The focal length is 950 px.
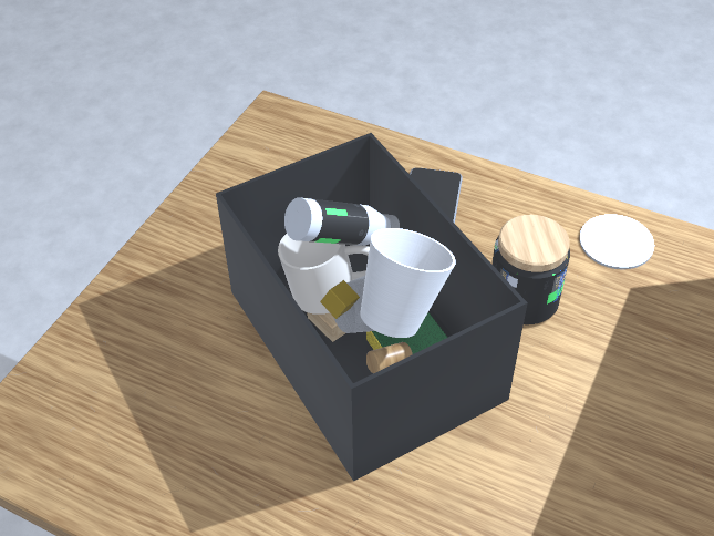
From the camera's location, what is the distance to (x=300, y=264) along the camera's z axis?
1133 mm

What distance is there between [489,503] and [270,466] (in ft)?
0.76

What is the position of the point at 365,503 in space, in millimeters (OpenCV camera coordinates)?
(9, 242, 983)

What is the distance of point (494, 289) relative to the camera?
3.214ft

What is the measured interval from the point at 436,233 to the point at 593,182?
1609 mm

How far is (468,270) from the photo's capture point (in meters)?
1.01

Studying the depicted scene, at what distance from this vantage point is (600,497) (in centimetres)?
98.5

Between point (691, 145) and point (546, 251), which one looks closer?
point (546, 251)

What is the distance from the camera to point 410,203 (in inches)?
42.54

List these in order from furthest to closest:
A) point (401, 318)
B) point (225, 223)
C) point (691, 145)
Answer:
point (691, 145)
point (225, 223)
point (401, 318)

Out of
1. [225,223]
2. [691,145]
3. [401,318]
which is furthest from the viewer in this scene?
[691,145]

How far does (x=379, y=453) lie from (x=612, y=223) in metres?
0.47

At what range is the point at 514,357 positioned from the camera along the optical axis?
1.00 metres

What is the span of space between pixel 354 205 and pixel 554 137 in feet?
5.72

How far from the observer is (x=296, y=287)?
1082mm

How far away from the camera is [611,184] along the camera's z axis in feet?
8.35

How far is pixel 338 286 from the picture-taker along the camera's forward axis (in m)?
0.99

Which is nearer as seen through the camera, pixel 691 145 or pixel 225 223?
pixel 225 223

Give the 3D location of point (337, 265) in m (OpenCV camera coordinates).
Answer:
(-0.022, -0.003, 1.062)

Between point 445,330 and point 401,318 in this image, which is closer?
point 401,318

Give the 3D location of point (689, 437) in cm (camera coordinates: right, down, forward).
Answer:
(35.7, 18.3, 103.1)

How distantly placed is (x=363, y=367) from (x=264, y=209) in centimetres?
21.4

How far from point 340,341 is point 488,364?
0.674ft
